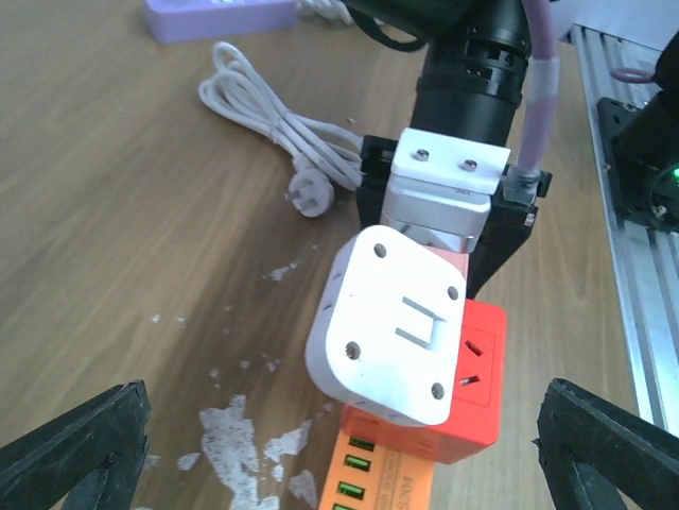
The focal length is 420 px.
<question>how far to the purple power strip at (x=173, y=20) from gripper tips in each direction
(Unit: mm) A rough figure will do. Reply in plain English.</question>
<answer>It's 162 mm to the left, 109 mm up and 393 mm forward.</answer>
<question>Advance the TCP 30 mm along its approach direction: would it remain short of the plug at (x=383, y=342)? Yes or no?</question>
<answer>Yes.</answer>
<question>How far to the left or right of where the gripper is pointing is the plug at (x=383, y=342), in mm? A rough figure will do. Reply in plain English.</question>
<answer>Estimate: 14 mm to the right.</answer>
